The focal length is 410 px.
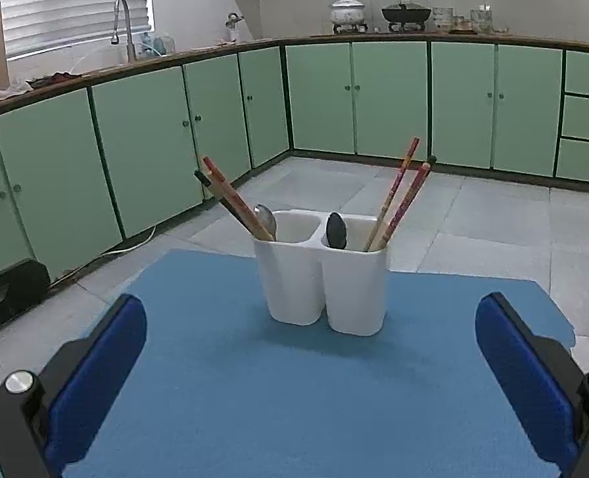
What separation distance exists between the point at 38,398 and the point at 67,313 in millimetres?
1496

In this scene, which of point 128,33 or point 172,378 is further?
point 128,33

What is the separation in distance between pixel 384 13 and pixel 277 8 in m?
1.022

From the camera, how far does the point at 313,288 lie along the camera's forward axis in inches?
17.82

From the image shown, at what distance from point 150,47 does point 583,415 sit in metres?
2.439

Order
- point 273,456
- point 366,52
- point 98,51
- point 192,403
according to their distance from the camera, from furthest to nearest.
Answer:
point 366,52 > point 98,51 > point 192,403 > point 273,456

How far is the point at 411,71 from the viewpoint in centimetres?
196.7

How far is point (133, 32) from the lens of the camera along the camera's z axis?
6.464ft

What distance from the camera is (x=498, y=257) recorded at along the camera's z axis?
4.554ft

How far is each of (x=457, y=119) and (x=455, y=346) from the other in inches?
72.78

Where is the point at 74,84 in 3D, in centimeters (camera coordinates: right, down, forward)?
(-84.8, -56.0, 128.9)

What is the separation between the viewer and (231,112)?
6.674 feet

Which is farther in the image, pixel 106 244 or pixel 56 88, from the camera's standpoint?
pixel 106 244

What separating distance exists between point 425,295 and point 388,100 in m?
1.859

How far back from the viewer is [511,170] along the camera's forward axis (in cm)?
192.7

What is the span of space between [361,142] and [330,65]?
0.493m

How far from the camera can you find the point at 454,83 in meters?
1.871

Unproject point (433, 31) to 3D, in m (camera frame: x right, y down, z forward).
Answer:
(0.799, -1.178, 1.993)

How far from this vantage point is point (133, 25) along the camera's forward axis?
1952 millimetres

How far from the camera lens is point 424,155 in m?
2.173

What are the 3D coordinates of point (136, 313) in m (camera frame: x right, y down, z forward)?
(-0.046, 0.023, 0.110)

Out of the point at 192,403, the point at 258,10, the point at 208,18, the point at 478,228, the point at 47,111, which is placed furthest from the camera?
the point at 258,10

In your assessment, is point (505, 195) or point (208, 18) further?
point (208, 18)
